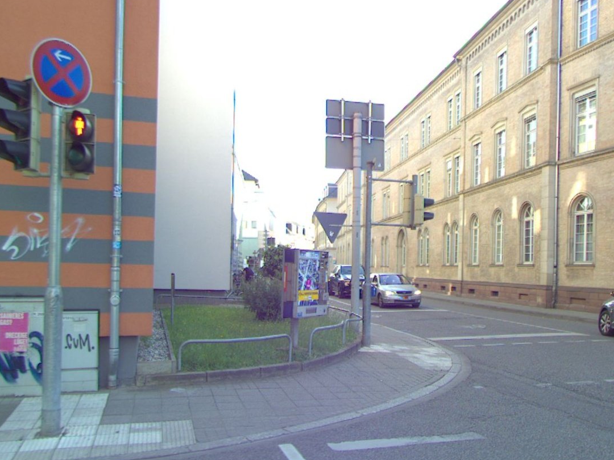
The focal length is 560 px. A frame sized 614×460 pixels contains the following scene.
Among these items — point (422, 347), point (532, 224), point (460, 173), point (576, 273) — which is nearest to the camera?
point (422, 347)

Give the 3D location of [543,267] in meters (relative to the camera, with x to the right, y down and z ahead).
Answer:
(10.06, 1.53, 23.66)

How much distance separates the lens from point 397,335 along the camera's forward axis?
12190 mm

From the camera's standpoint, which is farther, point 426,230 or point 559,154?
point 426,230

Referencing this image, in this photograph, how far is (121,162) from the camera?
6.87 meters

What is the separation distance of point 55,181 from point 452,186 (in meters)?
31.7

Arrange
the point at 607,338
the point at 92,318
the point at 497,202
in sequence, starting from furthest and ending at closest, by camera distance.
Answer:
the point at 497,202 → the point at 607,338 → the point at 92,318

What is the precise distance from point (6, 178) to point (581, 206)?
21.6 m

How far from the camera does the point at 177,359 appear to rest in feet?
24.5

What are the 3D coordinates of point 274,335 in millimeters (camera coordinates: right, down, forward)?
(-493, 1586, 8620)

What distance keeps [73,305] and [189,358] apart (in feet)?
5.77

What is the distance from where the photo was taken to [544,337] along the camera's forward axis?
12413 millimetres

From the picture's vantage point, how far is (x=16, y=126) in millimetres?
5170

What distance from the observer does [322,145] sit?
1348 centimetres

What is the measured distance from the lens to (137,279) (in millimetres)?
6812

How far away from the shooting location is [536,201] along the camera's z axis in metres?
24.5

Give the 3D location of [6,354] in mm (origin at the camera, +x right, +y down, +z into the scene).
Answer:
(-3383, 1356, 6250)

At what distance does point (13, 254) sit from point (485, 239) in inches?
1037

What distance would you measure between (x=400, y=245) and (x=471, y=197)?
16380 millimetres

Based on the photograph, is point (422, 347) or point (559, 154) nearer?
point (422, 347)

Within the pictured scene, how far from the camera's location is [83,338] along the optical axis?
21.6 ft

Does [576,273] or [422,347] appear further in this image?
[576,273]

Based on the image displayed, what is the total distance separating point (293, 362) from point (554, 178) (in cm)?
1943
